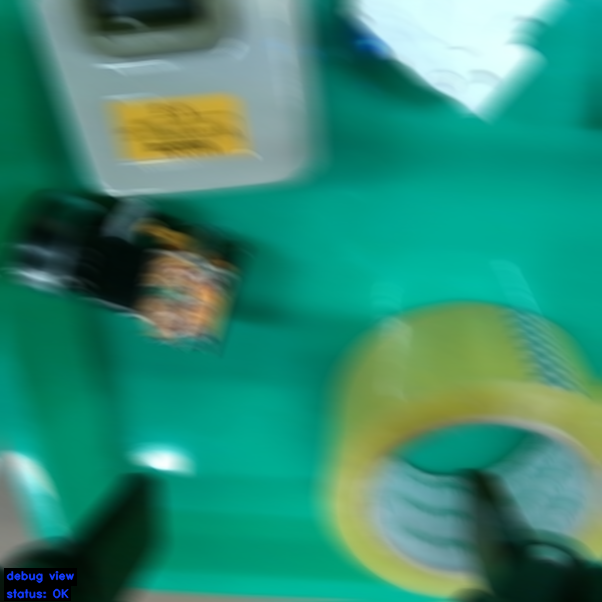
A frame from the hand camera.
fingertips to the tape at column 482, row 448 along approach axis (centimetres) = 6.8
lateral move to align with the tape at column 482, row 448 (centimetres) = 7.1 to the right
